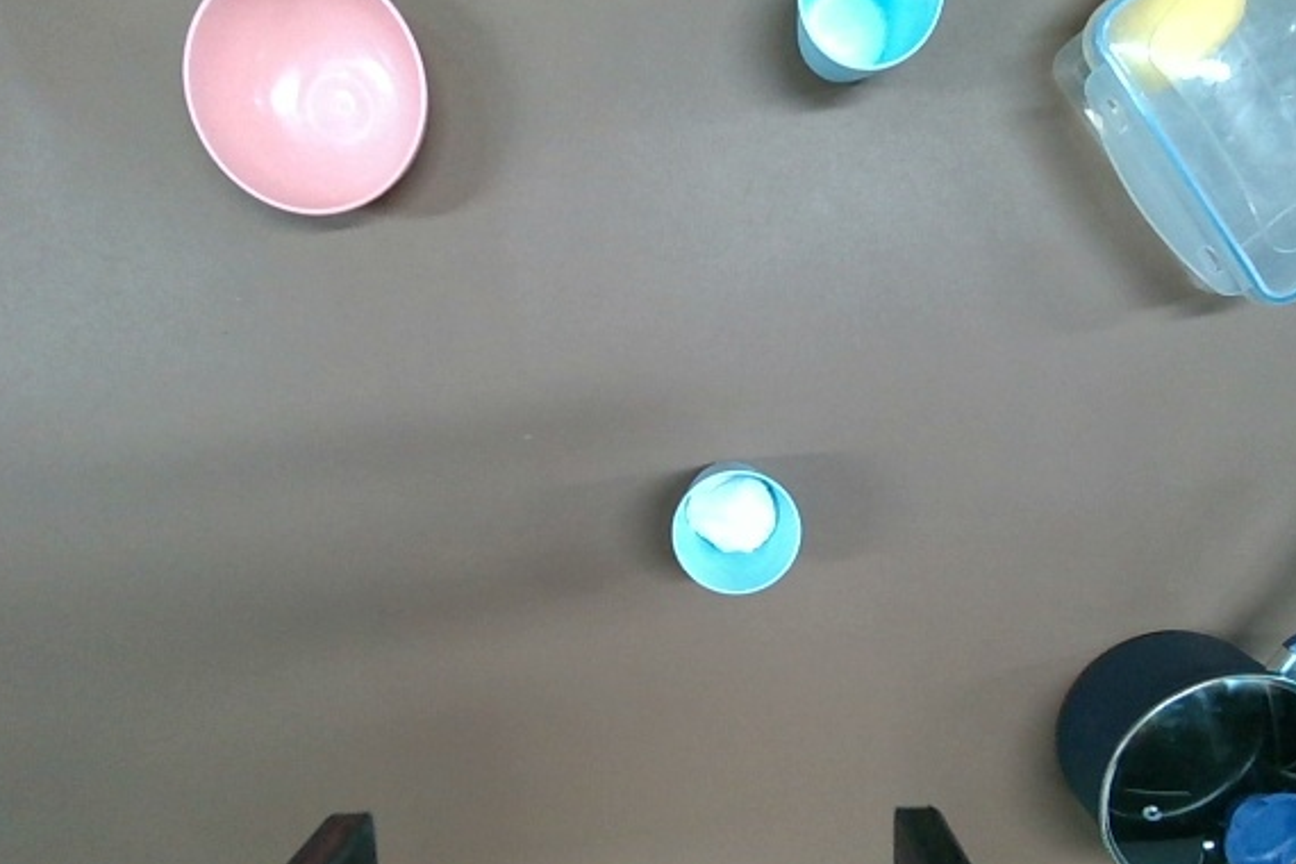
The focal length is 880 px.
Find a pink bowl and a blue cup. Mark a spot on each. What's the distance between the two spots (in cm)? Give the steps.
Pink bowl: pixel (305, 64), depth ≈ 51.6 cm
Blue cup: pixel (869, 7), depth ≈ 52.1 cm
Gap in the image plane ≈ 33.6 cm
Depth gap = 52.1 - 51.6 = 0.5 cm
Total distance = √(gap in the image plane² + depth gap²) = √(33.6² + 0.5²) = 33.6 cm
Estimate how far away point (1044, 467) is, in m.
0.592
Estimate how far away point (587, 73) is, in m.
0.530
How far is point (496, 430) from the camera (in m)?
0.583
